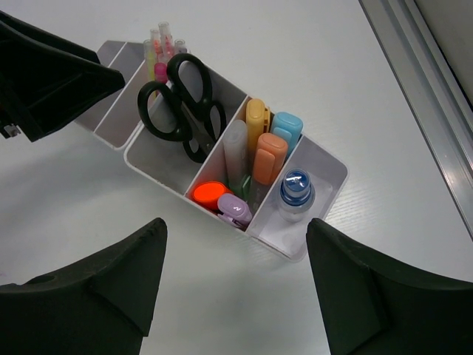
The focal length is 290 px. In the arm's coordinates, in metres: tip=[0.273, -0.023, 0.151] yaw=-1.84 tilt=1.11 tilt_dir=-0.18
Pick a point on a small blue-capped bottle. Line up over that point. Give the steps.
Small blue-capped bottle: at (296, 199)
Spot straight below the gripper: (254, 235)
Offset right in the picture ≈ 0.033 m
Offset up in the picture ≈ 0.022 m
Picture right, in the arm's axes = (cos(yaw), sin(yaw)) = (cos(-1.84), sin(-1.84)) = (-0.266, -0.964)
Picture up, in the arm's axes = (-sin(yaw), cos(yaw)) = (0.964, -0.266)
Move = offset right * picture right + offset up * picture up = 0.033 * (-0.266, -0.964) + 0.022 * (0.964, -0.266) = (0.012, -0.038) m
New position = tip + move = (0.273, -0.023) + (0.012, -0.038) = (0.285, -0.061) m
Length of the move = sqrt(0.012^2 + (-0.038)^2) = 0.040 m
Lined up already (within 0.02 m)? 0.040 >= 0.02, so no
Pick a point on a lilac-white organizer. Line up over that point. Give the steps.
Lilac-white organizer: at (161, 160)
Spot straight below the gripper: (254, 235)
Offset right in the picture ≈ -0.074 m
Offset up in the picture ≈ 0.062 m
Picture right, in the arm's axes = (cos(yaw), sin(yaw)) = (cos(-1.84), sin(-1.84)) = (-0.266, -0.964)
Picture up, in the arm's axes = (-sin(yaw), cos(yaw)) = (0.964, -0.266)
Move = offset right * picture right + offset up * picture up = -0.074 * (-0.266, -0.964) + 0.062 * (0.964, -0.266) = (0.079, 0.055) m
New position = tip + move = (0.273, -0.023) + (0.079, 0.055) = (0.352, 0.032) m
Length of the move = sqrt(0.079^2 + 0.055^2) = 0.096 m
Lined up already (within 0.02 m)? 0.096 >= 0.02, so no
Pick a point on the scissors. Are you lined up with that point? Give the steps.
Scissors: at (191, 114)
Spot straight below the gripper: (254, 235)
Offset right in the picture ≈ -0.044 m
Offset up in the picture ≈ 0.093 m
Picture right, in the arm's axes = (cos(yaw), sin(yaw)) = (cos(-1.84), sin(-1.84)) = (-0.266, -0.964)
Picture up, in the arm's axes = (-sin(yaw), cos(yaw)) = (0.964, -0.266)
Move = offset right * picture right + offset up * picture up = -0.044 * (-0.266, -0.964) + 0.093 * (0.964, -0.266) = (0.101, 0.018) m
New position = tip + move = (0.273, -0.023) + (0.101, 0.018) = (0.374, -0.005) m
Length of the move = sqrt(0.101^2 + 0.018^2) = 0.103 m
Lined up (within 0.02 m)? 0.103 >= 0.02, so no
